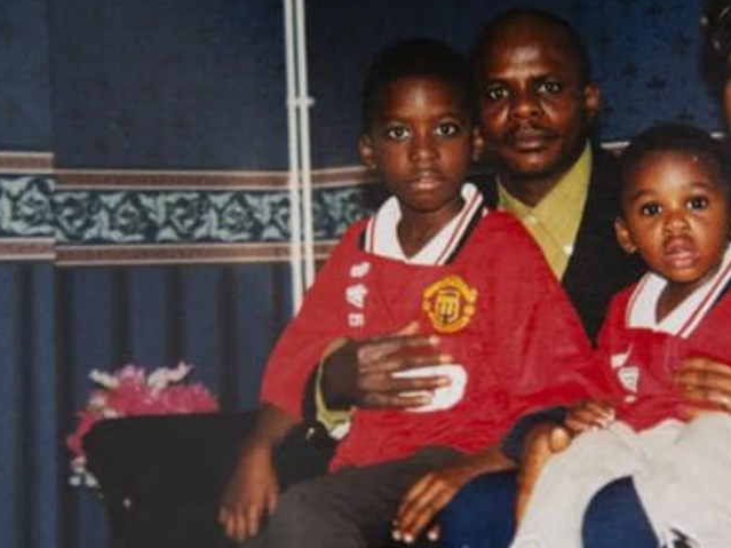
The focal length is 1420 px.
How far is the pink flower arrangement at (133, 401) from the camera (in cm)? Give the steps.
Edges: (68, 479), (210, 388)
True span ≈ 28.9 cm
Span in the image = sqrt((210 - 68)^2 + (479 - 388)^2) = 169 px
Distance from the camera = focal length * true span / span in the image = 1420 * 28.9 / 169 = 242.8 cm
